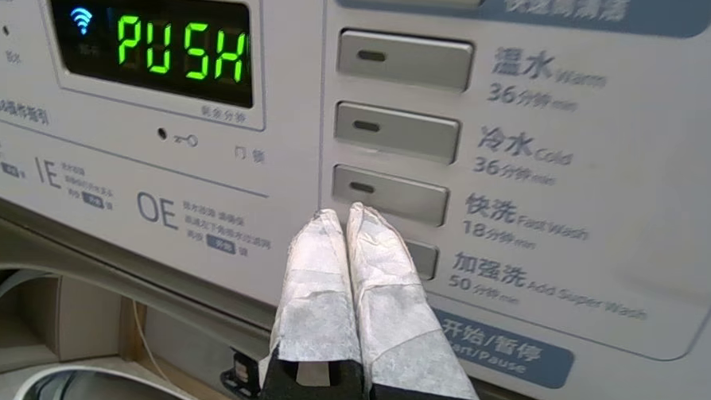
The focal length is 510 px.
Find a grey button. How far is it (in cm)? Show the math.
Position in the image: (407, 198)
Endpoints: (333, 182), (445, 207)
Size in the image = sqrt((445 - 333)**2 + (207 - 182)**2) = 115 px
True size ~ 3.0 cm
Distance from the camera = focal length * true size / size in the image = 510 * 3.0 / 115 = 13.3 cm
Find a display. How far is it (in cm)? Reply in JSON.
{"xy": [163, 43], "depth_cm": 14.5}
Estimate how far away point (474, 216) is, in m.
0.13
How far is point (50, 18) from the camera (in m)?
0.16
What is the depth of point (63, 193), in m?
0.20
